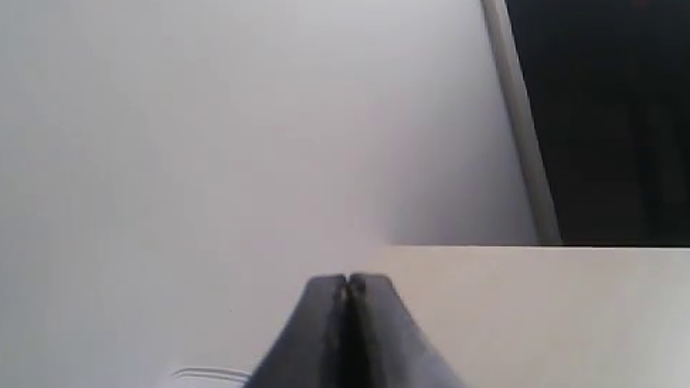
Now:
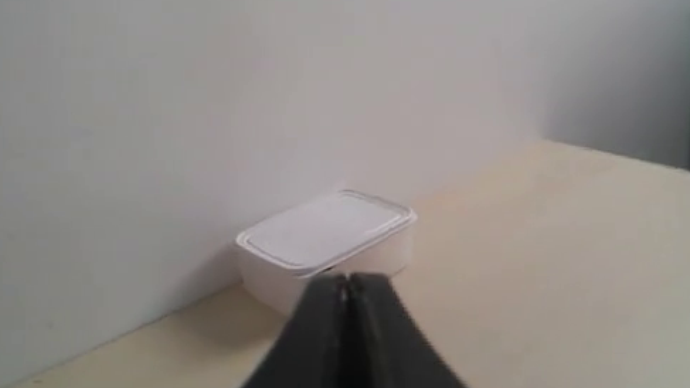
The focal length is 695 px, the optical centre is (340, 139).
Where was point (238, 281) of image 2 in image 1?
out of view
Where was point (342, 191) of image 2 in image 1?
[177, 377]
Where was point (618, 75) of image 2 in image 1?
[447, 175]
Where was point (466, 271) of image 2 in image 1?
out of view
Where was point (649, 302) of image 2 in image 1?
out of view
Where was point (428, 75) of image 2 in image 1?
[252, 223]
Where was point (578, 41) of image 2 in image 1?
[400, 152]
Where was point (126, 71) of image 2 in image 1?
out of view
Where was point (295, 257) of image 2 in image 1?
out of view
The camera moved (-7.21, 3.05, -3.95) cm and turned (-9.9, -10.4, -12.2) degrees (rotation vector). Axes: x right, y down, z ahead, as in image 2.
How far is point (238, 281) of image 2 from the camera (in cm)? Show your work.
Match in image 1: out of view, so can't triangulate
Depth ≈ 79.8 cm
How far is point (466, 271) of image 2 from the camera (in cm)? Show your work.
Match in image 1: out of view, so can't triangulate
Depth ≈ 76.9 cm
